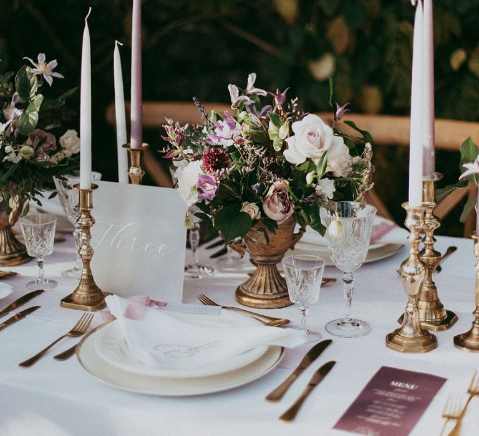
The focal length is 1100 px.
Estimate the camera's range to the white folded napkin seen at column 192, row 338. In meters, please. Number only.
1.5
From this vantage point, how far off is the stemmed glass seen at column 348, row 255? In meters, please. Number only.
1.5
Nearer to camera: the gold candlestick holder seen at column 431, row 261, or the white dinner plate seen at column 172, row 383?
white dinner plate
How much is the distance from the stemmed glass seen at column 348, row 255 to the small floral arrangement seen at column 266, row 162? In meters, please. Number only.
0.2
dist the gold candlestick holder seen at column 431, row 261 to the white dinner plate seen at column 172, row 383? In meters, please. Number only.
0.4
